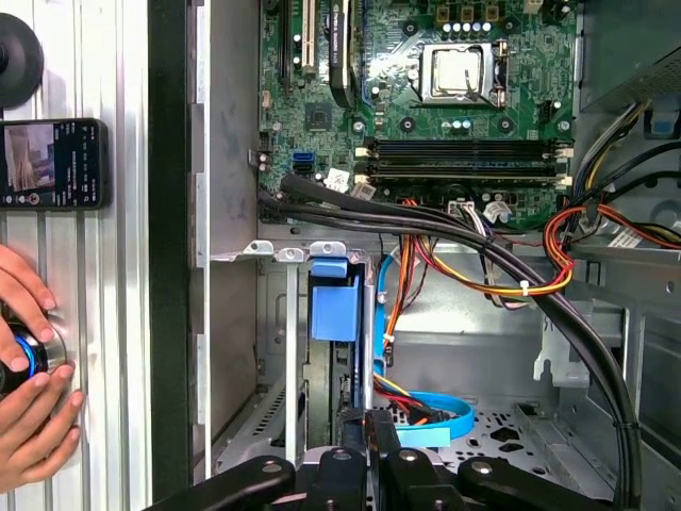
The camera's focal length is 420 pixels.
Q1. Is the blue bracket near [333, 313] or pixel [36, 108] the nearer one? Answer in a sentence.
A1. Comparing the blue bracket near [333, 313] with pixel [36, 108], the nearer to the camera is the blue bracket near [333, 313].

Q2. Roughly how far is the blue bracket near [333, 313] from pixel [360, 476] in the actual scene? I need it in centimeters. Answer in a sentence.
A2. Taking depth into account, the blue bracket near [333, 313] and pixel [360, 476] are 10.4 cm apart.

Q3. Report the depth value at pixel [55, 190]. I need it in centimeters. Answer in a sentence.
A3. Along the camera's viewing axis, pixel [55, 190] is 37.1 cm out.

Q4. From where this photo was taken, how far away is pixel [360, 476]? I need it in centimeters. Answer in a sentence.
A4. From the lens, pixel [360, 476] is about 10.3 cm away.

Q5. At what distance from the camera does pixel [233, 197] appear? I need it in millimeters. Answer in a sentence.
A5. The depth of pixel [233, 197] is 298 mm.

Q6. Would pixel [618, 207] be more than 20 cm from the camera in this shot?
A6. yes

